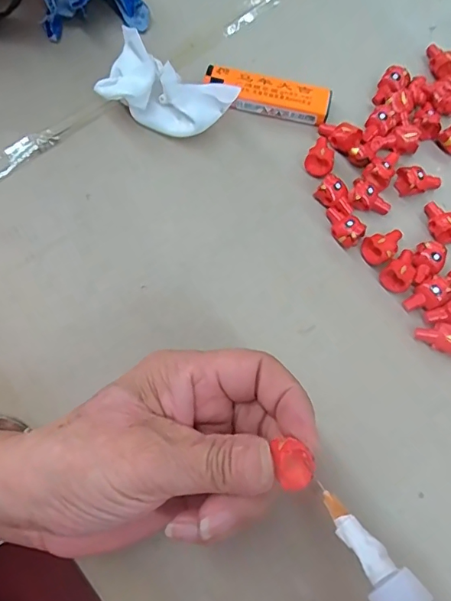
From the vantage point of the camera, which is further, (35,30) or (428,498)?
(35,30)

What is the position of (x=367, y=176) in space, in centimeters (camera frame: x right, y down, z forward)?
(8.5, -7.5, 28.4)

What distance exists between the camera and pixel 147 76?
27.3cm

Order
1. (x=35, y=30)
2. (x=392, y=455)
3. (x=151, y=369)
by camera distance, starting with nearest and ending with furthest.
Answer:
1. (x=151, y=369)
2. (x=392, y=455)
3. (x=35, y=30)

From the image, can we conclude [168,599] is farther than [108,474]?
Yes

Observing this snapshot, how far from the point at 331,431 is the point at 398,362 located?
54 mm

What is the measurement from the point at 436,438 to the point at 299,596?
10.4cm

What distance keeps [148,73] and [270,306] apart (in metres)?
0.15

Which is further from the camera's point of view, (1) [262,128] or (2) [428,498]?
(1) [262,128]

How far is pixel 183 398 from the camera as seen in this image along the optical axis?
0.631 feet

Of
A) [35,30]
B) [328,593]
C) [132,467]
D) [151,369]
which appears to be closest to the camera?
[132,467]

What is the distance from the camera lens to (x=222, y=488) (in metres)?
0.18

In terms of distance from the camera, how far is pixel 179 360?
0.20 m

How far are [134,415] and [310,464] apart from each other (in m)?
0.07

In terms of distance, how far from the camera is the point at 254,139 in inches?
11.80

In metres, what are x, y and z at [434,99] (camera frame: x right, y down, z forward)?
(0.134, -0.129, 0.301)

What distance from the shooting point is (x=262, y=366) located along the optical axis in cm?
19.8

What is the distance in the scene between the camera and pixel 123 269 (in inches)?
10.73

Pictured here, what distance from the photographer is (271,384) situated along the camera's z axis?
0.19m

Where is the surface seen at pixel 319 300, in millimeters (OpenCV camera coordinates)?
(54, 0, 270)

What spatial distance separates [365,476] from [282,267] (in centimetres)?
12.1

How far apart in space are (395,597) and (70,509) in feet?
0.38

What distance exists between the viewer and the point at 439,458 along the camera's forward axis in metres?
0.24
